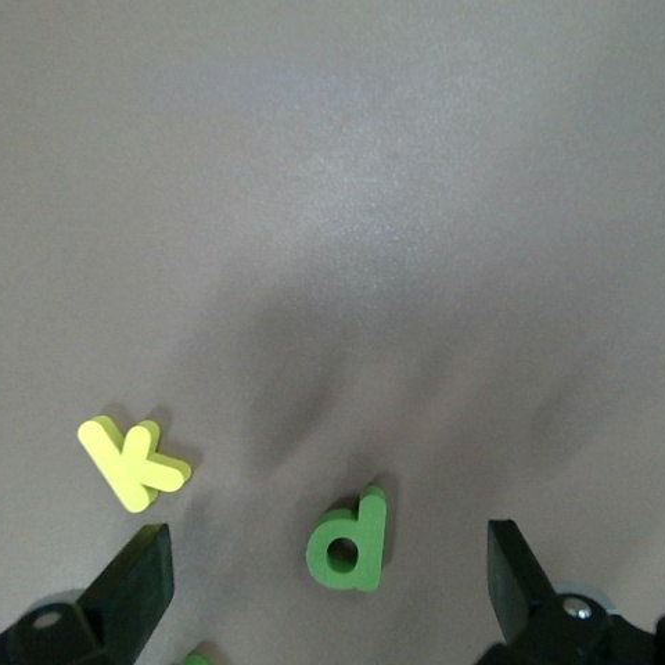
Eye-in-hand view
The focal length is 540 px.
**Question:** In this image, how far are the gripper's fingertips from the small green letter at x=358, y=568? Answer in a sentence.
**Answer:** The small green letter at x=358, y=568 sits 1.8 centimetres from the gripper's fingertips.

